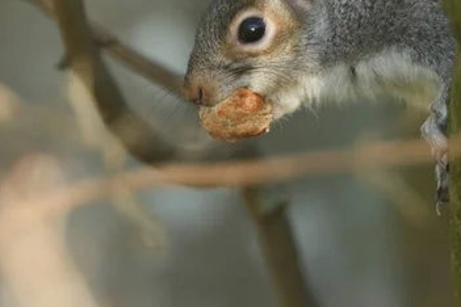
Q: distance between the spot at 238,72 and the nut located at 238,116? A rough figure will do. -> ~23 mm
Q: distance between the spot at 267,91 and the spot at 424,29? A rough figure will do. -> ~59 mm
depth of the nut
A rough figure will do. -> ~576 mm
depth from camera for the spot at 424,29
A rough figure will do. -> ~587 mm
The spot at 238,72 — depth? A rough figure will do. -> ~594 mm
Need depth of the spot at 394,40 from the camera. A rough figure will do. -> ~599 mm
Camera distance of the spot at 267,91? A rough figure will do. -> ~596 mm
